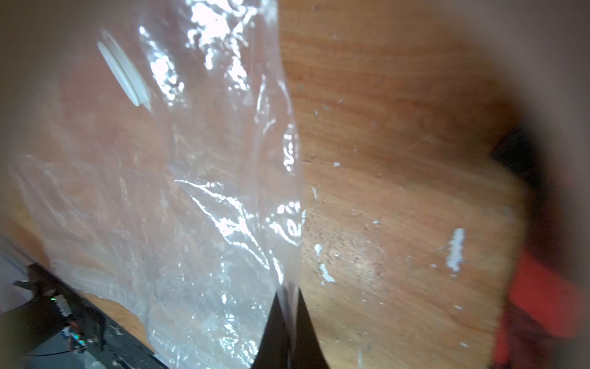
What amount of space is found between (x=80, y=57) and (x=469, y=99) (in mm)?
356

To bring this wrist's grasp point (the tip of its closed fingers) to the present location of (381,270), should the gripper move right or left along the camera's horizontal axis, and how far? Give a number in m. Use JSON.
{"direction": "right", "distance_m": 0.068}

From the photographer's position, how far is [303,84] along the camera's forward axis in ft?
0.479

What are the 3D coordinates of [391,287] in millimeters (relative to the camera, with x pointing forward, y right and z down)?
(155, 76, 74)

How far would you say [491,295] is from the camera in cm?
13.2

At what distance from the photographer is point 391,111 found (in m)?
0.130

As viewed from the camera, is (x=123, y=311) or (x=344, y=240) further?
(x=123, y=311)

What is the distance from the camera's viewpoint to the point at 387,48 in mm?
124

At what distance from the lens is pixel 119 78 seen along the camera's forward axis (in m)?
0.209

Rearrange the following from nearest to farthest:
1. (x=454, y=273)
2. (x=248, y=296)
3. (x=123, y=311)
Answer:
(x=454, y=273) < (x=248, y=296) < (x=123, y=311)

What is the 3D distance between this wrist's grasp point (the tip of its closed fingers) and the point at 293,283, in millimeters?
97

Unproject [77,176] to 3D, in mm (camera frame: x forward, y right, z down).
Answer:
(276, -285, -7)

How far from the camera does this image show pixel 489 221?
0.124 metres

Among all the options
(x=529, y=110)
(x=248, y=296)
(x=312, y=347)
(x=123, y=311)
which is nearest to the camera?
(x=312, y=347)

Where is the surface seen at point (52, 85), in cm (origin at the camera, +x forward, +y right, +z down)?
(25.4, -29.2, -11.0)

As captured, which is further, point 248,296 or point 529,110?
point 248,296

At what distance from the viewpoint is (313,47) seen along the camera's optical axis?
13.8 cm

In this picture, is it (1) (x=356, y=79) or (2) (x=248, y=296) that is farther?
(2) (x=248, y=296)

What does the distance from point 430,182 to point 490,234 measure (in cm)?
4.4

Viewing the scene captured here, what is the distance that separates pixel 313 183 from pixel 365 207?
41mm

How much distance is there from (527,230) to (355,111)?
11.8 cm

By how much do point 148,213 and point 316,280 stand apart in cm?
20.0

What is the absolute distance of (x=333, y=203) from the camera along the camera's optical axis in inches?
6.17

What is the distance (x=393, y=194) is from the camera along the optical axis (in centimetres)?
14.0

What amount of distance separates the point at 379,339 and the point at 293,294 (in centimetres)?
13.1

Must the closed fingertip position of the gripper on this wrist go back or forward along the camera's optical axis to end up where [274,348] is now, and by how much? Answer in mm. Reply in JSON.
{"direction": "back", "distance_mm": 33}

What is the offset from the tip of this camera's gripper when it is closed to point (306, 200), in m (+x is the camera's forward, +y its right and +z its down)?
(0.069, 0.013, -0.037)
